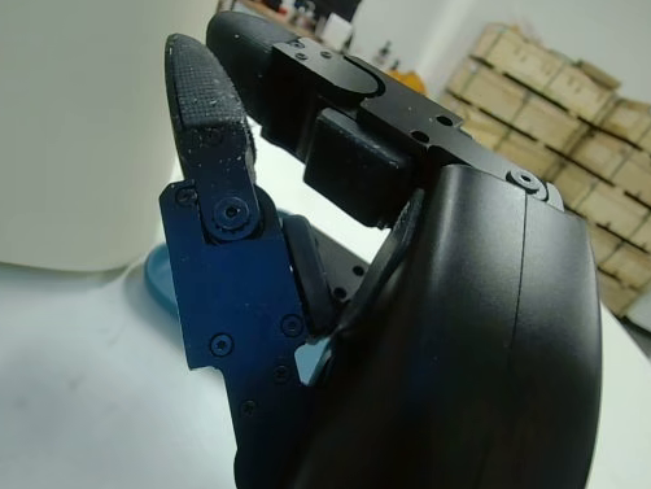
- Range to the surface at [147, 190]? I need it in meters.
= 0.204
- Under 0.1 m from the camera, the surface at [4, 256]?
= Nope
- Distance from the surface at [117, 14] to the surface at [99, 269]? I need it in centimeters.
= 12.8
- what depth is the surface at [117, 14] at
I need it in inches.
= 5.7
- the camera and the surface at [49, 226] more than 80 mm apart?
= Yep
